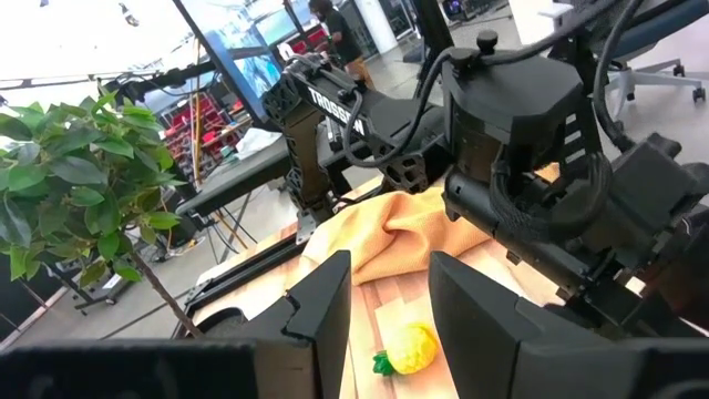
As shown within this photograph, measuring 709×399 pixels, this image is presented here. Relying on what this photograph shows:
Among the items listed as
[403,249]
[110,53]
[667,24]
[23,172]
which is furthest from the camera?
[110,53]

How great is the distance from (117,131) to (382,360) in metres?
0.393

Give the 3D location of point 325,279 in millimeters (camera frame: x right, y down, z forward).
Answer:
(-7, 18, 83)

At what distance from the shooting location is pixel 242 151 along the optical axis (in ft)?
4.115

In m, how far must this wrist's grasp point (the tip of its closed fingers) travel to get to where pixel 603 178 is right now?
0.162

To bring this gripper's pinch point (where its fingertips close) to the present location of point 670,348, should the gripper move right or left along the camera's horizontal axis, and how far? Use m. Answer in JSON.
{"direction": "right", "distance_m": 0.021}

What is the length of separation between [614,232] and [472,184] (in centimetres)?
9.8

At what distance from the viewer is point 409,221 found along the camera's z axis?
600 millimetres

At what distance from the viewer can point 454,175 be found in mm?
293

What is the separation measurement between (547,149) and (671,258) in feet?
0.306

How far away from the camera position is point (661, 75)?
2333 mm

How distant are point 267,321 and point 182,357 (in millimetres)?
29

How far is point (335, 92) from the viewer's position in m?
0.421

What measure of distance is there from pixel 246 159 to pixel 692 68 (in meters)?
2.911

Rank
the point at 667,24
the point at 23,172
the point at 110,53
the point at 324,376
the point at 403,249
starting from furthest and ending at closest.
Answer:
1. the point at 110,53
2. the point at 667,24
3. the point at 403,249
4. the point at 23,172
5. the point at 324,376

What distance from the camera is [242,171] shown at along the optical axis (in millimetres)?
1105

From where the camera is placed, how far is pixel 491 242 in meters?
0.586

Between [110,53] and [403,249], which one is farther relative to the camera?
[110,53]

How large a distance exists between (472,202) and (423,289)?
32.7 cm

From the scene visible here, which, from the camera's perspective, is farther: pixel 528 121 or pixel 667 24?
pixel 667 24

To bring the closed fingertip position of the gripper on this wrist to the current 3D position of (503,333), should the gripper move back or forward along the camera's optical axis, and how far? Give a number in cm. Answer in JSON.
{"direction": "back", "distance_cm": 4.7}

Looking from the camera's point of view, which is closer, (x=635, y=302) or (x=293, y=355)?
(x=293, y=355)

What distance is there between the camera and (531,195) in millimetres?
240

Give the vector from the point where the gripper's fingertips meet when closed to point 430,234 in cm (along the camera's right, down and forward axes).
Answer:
(10.9, 3.2, 47.7)

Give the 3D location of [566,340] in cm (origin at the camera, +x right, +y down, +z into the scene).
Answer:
(3.3, 2.2, 5.7)

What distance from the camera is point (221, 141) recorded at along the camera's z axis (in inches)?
141.25

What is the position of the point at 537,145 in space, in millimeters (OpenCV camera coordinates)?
(114, -37, 227)
